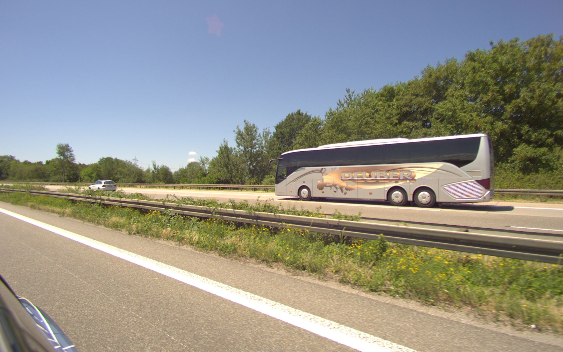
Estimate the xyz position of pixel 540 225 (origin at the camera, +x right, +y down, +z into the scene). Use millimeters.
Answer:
(8301, 1552, 9212)

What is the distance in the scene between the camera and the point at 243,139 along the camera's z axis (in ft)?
134

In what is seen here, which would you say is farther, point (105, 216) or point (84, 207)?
point (84, 207)

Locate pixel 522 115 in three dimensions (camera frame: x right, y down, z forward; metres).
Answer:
(21.80, -5.13, 25.95)

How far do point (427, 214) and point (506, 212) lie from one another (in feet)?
11.9

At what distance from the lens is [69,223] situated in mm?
10018

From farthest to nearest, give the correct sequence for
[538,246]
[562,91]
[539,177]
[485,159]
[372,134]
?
[372,134] > [562,91] > [485,159] > [539,177] > [538,246]

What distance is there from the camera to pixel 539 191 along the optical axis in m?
12.0

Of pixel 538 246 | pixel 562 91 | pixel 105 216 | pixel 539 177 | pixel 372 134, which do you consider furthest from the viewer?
pixel 372 134

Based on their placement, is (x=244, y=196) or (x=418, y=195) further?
(x=244, y=196)

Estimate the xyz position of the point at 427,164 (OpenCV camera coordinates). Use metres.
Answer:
(7.56, -0.52, 14.73)

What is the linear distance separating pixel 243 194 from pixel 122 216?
684 inches

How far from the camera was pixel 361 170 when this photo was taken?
16987 mm

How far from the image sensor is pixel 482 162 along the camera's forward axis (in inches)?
523

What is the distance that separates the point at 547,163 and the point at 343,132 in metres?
21.9

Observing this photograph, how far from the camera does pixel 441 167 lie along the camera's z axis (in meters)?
14.3

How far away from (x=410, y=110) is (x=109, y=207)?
29.2 meters

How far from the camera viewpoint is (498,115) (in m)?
23.5

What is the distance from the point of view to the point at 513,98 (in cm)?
2492

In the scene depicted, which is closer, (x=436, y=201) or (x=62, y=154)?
(x=436, y=201)

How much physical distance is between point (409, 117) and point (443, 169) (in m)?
18.5

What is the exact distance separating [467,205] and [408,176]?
9.57ft

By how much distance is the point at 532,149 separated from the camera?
1208cm
